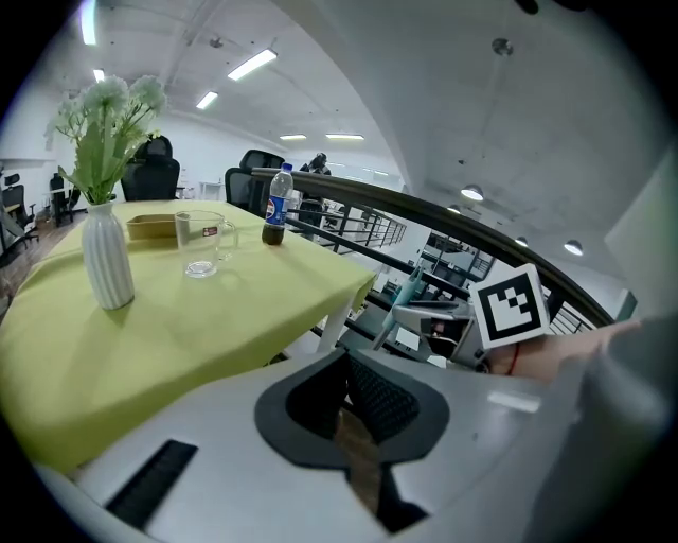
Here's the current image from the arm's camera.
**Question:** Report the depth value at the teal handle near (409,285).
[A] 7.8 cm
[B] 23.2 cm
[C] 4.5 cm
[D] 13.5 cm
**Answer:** B

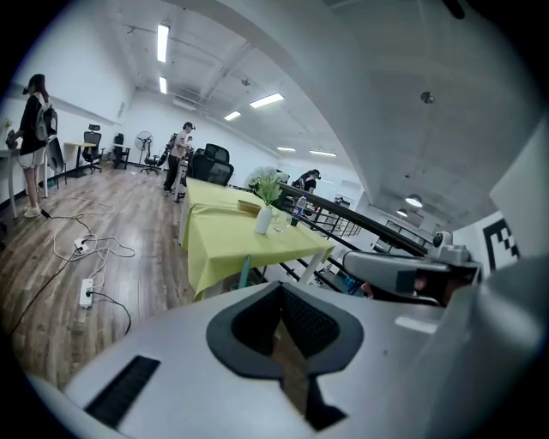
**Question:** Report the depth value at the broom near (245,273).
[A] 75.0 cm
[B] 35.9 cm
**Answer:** B

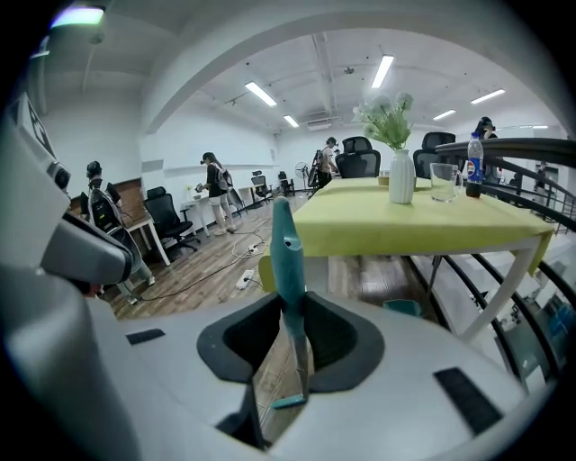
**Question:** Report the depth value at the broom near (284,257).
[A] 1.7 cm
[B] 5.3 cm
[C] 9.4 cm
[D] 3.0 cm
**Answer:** C

